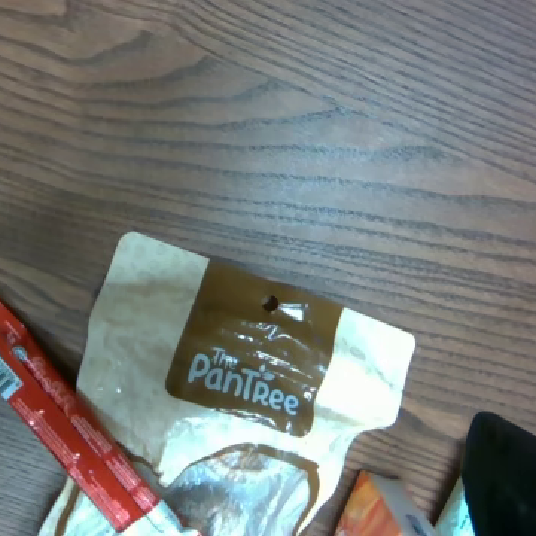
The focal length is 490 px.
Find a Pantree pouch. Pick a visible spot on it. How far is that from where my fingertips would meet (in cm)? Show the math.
Where the fingertips would meet: pixel (194, 440), depth ~ 9.5 cm
Pantree pouch: pixel (238, 374), depth ~ 22.0 cm
Forward = object depth - fingertip depth = 22.0 - 9.5 = 12.5 cm
Right of the fingertips ~ 1.9 cm
Down from the fingertips ~ 1.4 cm
Straight-line distance = sqrt(forward**2 + right**2 + down**2) = sqrt(12.5**2 + 1.9**2 + 1.4**2) = 12.7 cm
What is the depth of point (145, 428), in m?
0.224
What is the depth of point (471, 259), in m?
0.237
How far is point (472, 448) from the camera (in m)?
0.085
